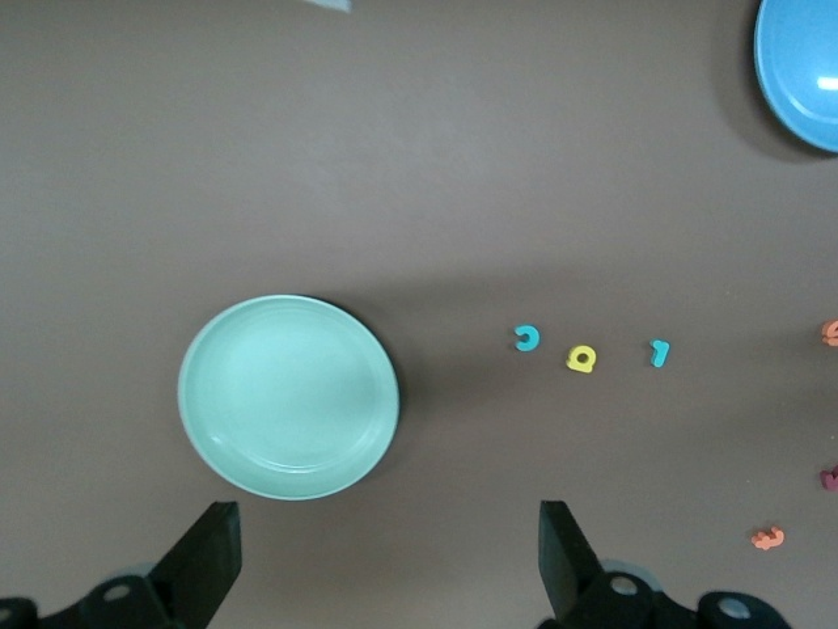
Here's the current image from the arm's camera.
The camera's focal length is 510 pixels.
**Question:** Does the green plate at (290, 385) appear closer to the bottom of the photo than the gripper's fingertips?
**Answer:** No.

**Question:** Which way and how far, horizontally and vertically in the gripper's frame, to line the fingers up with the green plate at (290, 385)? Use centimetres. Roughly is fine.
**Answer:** Move 12 cm left and 3 cm down.

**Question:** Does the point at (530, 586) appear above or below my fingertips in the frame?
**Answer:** The point at (530, 586) appears below the fingertips in the frame.

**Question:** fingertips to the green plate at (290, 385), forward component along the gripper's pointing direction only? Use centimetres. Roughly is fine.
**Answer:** Still 32 cm.

